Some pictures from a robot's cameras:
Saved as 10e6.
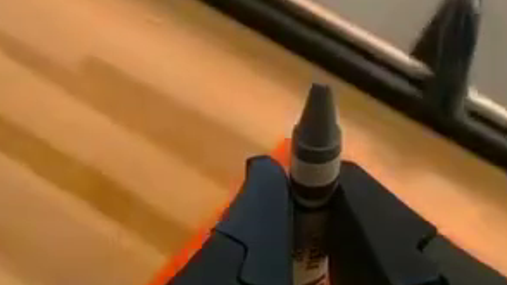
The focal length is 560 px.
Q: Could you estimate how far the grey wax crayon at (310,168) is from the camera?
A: The depth is 3.6 in.
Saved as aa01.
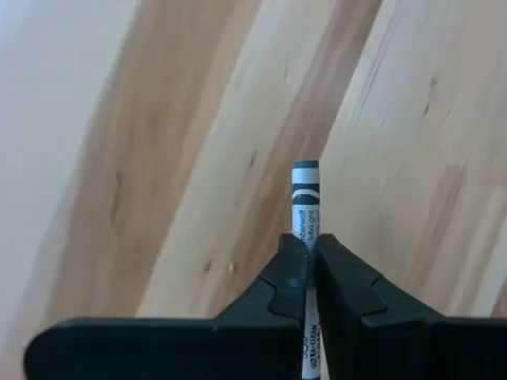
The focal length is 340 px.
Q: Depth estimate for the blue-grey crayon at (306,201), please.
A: I'd say 4.0 in.
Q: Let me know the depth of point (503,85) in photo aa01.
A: It's about 5.1 in away.
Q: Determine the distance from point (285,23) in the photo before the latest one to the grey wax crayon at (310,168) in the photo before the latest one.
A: I'd say 10.0 in.
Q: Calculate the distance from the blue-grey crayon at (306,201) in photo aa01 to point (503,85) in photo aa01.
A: ~3.9 in
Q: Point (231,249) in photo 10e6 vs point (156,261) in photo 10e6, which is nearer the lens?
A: Point (231,249) in photo 10e6, by the look of it.
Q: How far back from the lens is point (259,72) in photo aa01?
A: Close to 5.2 in.
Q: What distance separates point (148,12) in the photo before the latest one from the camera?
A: Its depth is about 13.3 in.
